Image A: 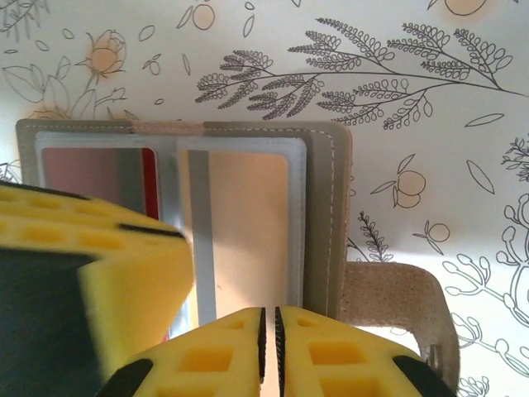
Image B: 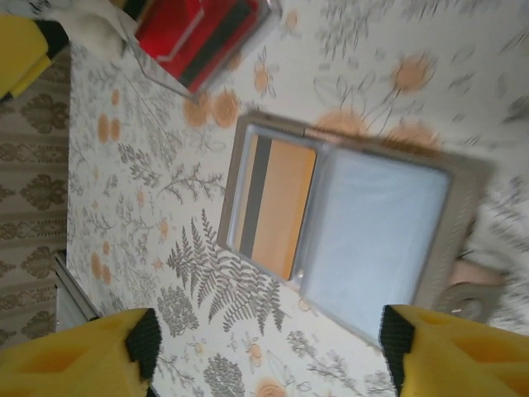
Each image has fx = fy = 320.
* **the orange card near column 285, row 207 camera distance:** 0.205 m
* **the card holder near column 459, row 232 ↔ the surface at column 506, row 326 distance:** 0.044 m
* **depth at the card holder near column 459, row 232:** 0.143 m
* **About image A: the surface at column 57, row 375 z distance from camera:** 0.064 m
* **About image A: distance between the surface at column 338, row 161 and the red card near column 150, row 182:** 0.075 m
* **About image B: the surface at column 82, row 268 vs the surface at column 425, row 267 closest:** The surface at column 425, row 267
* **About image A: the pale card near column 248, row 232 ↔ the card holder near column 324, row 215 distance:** 0.027 m
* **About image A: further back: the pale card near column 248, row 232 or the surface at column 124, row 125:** The surface at column 124, row 125
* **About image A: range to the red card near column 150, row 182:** 0.128 m
